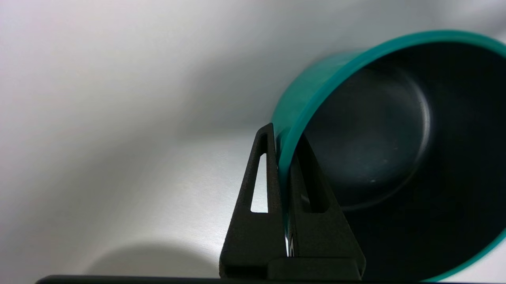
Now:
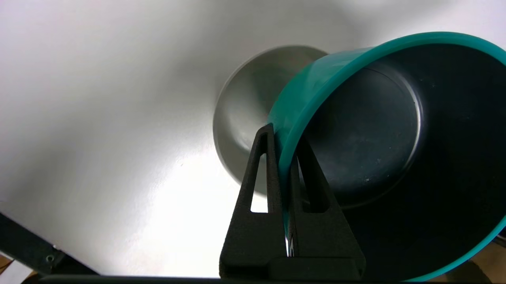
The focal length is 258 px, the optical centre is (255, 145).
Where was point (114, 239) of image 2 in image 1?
out of view
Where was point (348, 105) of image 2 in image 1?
moved
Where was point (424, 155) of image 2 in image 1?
moved
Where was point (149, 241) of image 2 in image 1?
out of view
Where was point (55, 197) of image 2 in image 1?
out of view
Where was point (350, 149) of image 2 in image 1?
moved
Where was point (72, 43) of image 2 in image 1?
out of view
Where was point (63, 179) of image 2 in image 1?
out of view
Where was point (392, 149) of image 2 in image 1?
moved
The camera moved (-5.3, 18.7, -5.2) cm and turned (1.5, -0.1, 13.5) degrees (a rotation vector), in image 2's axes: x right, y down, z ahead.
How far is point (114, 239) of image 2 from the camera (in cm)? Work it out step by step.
Match in image 1: out of view, so can't triangulate
Estimated depth ≈ 22.9 cm
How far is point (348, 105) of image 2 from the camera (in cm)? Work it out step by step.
Match in image 1: it moved, so can't triangulate
Estimated depth ≈ 12.8 cm
